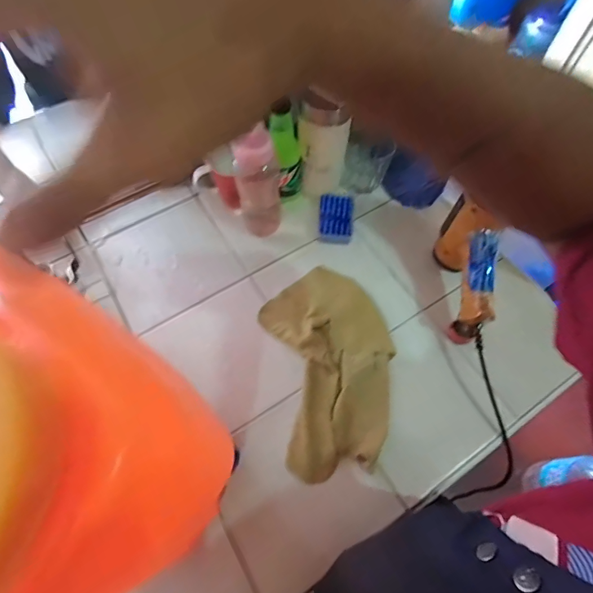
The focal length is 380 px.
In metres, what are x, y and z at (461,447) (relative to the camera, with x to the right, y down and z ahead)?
(0.239, 0.218, 0.549)

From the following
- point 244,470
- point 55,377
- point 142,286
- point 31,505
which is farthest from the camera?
point 142,286

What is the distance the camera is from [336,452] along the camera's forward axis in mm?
502

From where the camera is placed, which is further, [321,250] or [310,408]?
[321,250]

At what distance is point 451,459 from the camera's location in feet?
1.814

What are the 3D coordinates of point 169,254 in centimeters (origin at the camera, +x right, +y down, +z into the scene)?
(-21.7, -7.2, 65.0)

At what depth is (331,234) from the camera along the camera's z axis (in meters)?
0.653

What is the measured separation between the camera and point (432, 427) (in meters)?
0.576

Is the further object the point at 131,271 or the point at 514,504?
the point at 131,271

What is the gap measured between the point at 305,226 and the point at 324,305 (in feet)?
0.499

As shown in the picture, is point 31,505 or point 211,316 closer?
point 31,505

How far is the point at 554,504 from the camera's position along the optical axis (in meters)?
0.257

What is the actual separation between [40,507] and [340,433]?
422 mm

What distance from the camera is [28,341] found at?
15.7cm

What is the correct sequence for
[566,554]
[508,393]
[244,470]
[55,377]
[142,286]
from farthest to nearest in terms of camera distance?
[142,286] → [508,393] → [244,470] → [566,554] → [55,377]

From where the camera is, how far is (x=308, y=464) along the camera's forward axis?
0.494m

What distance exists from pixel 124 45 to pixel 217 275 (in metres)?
0.531

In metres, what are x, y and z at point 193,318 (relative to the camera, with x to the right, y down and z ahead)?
(-0.163, 0.034, 0.603)

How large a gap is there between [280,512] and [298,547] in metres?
0.044

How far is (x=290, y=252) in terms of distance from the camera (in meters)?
0.645

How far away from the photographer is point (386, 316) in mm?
619

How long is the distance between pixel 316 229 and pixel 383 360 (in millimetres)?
251

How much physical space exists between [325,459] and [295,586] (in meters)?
0.144
